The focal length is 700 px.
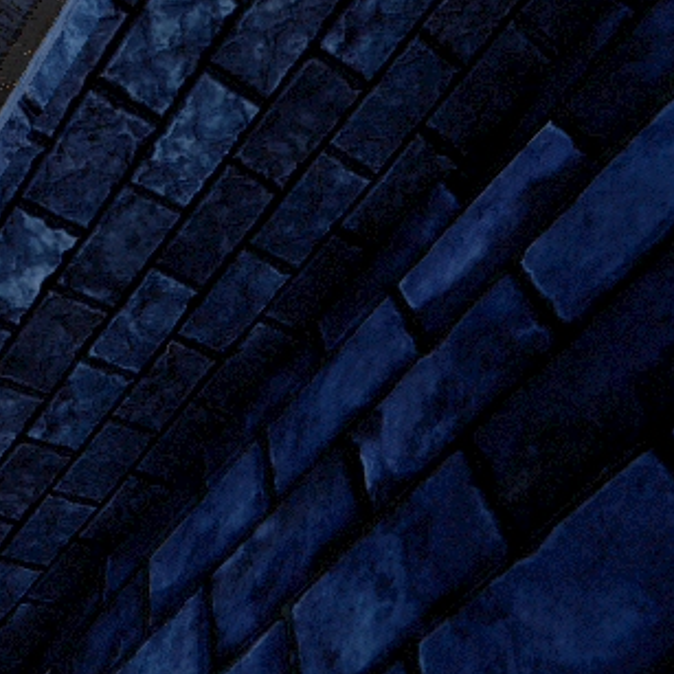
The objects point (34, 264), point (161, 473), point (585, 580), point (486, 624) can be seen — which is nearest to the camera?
point (585, 580)

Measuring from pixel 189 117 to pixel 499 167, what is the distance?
803 millimetres

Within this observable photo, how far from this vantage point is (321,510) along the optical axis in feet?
6.08

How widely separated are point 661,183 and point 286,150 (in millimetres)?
933

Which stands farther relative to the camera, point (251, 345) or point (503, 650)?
point (251, 345)

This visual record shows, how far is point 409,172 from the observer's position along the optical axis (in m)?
1.94

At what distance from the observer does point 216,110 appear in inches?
67.6

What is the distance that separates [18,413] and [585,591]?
172cm

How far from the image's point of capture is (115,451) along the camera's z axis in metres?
2.39

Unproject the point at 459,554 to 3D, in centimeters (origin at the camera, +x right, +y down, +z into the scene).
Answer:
(24, 41, 143)

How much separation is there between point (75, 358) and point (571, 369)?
4.70ft

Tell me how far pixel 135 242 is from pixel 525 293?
1045mm

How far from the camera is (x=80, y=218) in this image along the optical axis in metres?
1.83

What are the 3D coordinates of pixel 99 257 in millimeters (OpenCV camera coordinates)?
(-643, -225, 1921)

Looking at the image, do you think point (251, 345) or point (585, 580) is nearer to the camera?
point (585, 580)

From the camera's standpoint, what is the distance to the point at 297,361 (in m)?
2.21

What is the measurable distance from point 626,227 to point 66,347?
1562 mm

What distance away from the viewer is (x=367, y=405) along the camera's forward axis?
6.17 ft

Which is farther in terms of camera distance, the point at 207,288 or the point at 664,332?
the point at 207,288

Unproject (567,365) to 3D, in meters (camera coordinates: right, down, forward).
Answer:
(0.46, 0.05, 1.40)

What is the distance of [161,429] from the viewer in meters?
2.37

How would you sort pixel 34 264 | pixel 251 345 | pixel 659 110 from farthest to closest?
1. pixel 251 345
2. pixel 34 264
3. pixel 659 110

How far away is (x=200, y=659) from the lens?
2.01 m
